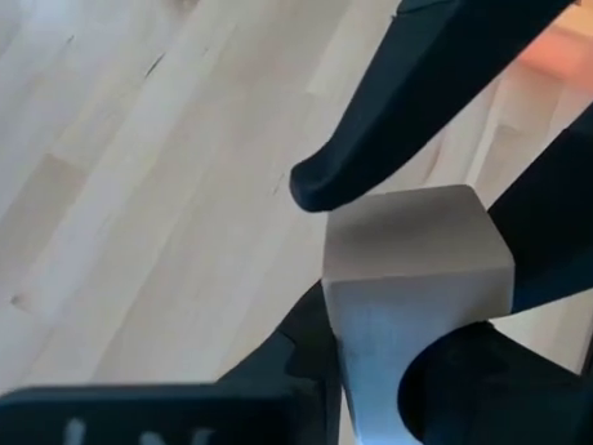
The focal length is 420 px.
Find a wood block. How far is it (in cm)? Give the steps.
Pixel: (417, 253)
Edge pixels: (336, 335), (506, 313)
Size in the image = √((506 - 336)² + (335 - 313)²) = 171 px
True size ≈ 3.1 cm
Depth = focal length · true size / size in the image = 420 · 3.1 / 171 = 7.6 cm
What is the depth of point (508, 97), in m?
0.417
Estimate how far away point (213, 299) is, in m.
0.362
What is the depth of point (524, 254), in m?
0.077
